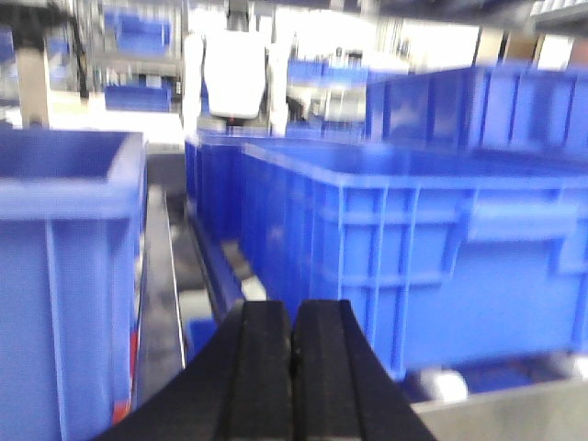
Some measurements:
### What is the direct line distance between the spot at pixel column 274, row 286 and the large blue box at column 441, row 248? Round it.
19 cm.

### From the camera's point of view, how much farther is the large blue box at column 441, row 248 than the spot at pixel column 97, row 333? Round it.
10 cm.

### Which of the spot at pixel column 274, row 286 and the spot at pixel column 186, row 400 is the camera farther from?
The spot at pixel column 274, row 286.

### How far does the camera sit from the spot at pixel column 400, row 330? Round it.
36 cm.

